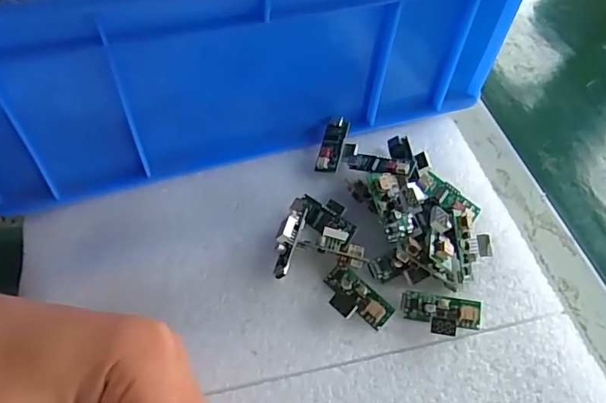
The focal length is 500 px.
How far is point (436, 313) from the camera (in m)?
0.24
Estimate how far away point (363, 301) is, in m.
0.24
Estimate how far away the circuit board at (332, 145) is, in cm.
30.9
